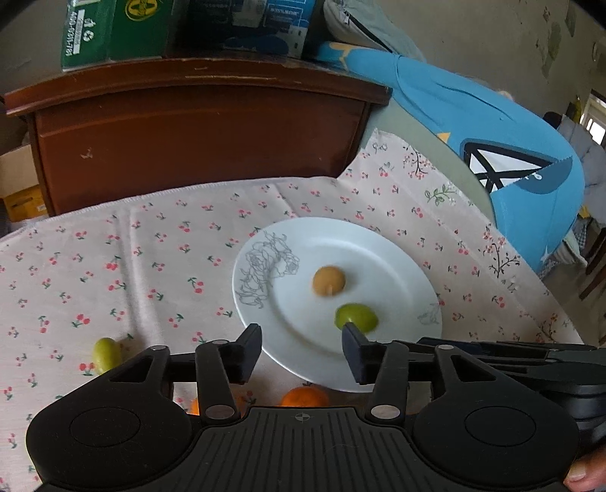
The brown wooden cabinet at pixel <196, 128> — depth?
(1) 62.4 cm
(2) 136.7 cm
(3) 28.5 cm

(3) 28.5 cm

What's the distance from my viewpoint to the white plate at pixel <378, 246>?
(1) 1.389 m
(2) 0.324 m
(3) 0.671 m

(2) 0.324 m

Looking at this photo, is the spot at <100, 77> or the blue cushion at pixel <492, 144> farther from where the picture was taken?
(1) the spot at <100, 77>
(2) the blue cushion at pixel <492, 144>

(2) the blue cushion at pixel <492, 144>

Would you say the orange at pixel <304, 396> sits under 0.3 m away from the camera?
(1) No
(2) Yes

(2) Yes

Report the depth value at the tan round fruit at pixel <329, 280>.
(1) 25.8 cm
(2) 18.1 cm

(1) 25.8 cm

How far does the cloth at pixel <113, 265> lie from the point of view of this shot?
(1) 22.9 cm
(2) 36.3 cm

(1) 22.9 cm

